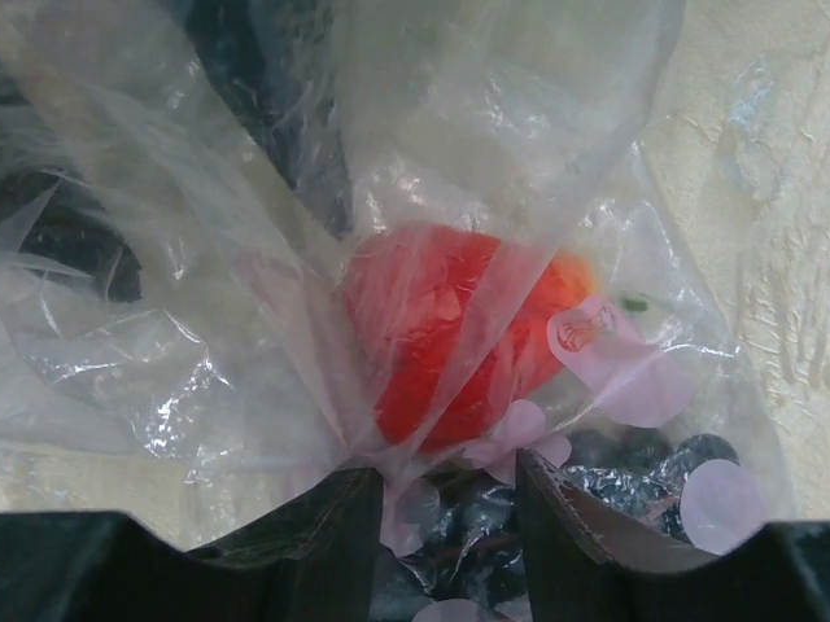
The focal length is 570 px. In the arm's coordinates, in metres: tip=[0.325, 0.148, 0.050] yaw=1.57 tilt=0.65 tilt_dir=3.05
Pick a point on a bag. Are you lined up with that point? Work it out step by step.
Bag: pixel (157, 258)
Spot straight below the gripper: (448, 450)
Error right in the image: about -0.089 m
Error up in the image: about 0.052 m
Image right, in the arm's axes = (cos(yaw), sin(yaw)) = (cos(1.57), sin(1.57)) = (0.001, 1.000)
Image up, in the arm's axes = (-sin(yaw), cos(yaw)) = (-1.000, 0.001)
Move = error right * image right + error up * image up = -0.089 * (0.001, 1.000) + 0.052 * (-1.000, 0.001) = (-0.052, -0.089) m
Goal = tip + move = (0.325, 0.148) + (-0.052, -0.089) = (0.273, 0.059) m
Length of the move = sqrt((-0.052)^2 + (-0.089)^2) = 0.103 m
Lined up (within 0.02 m)? 0.103 >= 0.02, so no
